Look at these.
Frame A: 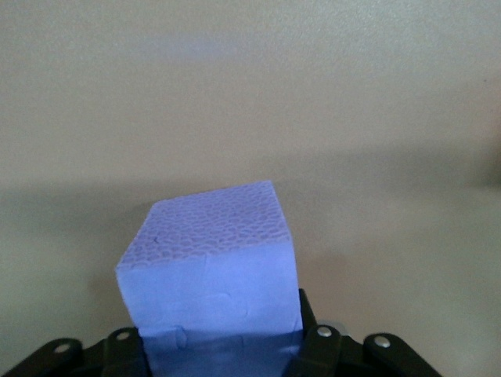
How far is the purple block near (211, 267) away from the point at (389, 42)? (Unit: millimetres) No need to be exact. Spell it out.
one hundred fifty-four millimetres
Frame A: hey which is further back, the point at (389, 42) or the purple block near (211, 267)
the point at (389, 42)
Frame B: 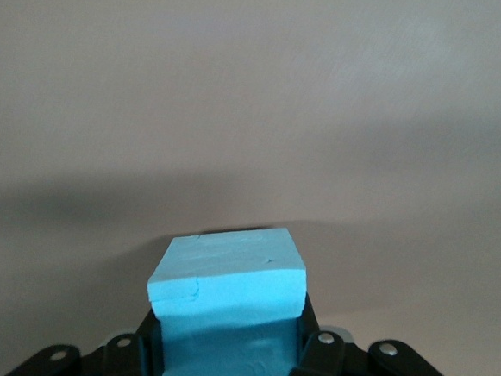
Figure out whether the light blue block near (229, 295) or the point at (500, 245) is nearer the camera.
the light blue block near (229, 295)
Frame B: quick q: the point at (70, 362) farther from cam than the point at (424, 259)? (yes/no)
no
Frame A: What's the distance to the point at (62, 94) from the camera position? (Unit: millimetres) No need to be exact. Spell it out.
one hundred sixty millimetres
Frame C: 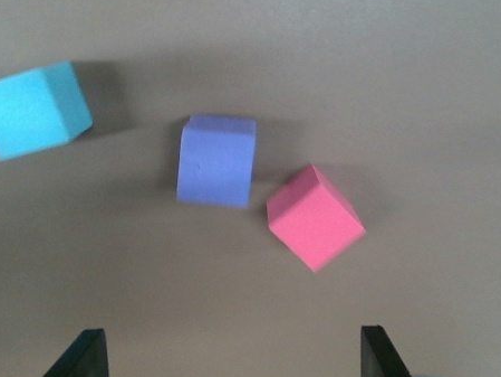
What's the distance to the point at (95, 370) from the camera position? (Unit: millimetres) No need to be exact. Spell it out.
one hundred forty-three millimetres
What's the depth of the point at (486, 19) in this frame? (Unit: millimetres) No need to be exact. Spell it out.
three hundred fifty-nine millimetres
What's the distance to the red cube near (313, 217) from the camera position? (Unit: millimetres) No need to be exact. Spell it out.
three hundred sixty-eight millimetres
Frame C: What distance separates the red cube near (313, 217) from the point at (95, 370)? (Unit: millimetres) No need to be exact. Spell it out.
two hundred fifty millimetres
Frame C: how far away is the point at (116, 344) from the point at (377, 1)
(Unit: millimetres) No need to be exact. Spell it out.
four hundred thirty-nine millimetres
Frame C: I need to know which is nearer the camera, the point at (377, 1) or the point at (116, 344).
the point at (377, 1)
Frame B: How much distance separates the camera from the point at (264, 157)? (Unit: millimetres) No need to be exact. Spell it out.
two hundred millimetres
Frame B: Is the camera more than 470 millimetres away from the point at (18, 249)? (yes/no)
no
